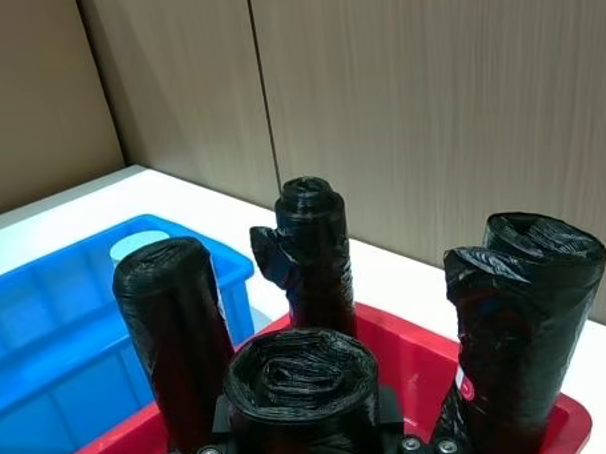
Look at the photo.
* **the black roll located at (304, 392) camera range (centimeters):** 13.7
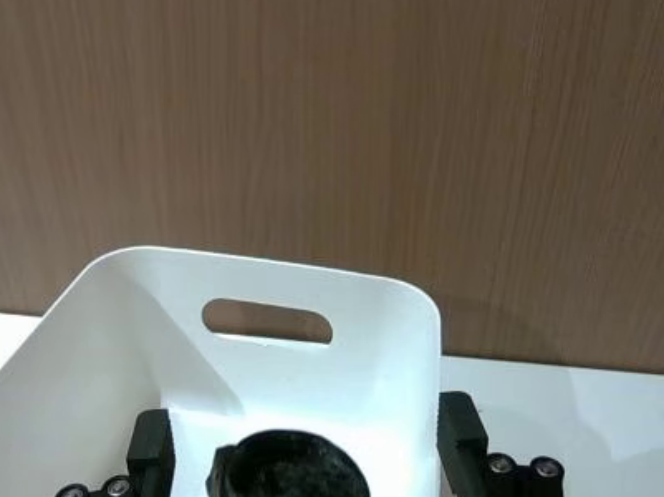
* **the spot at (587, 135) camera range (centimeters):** 38.8
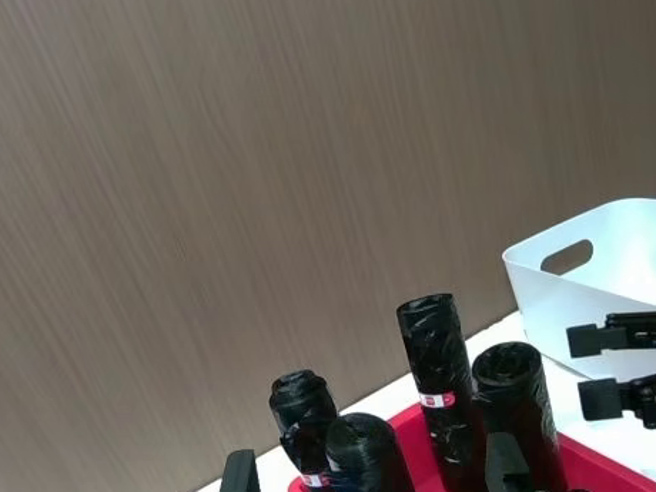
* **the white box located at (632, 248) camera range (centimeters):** 65.2
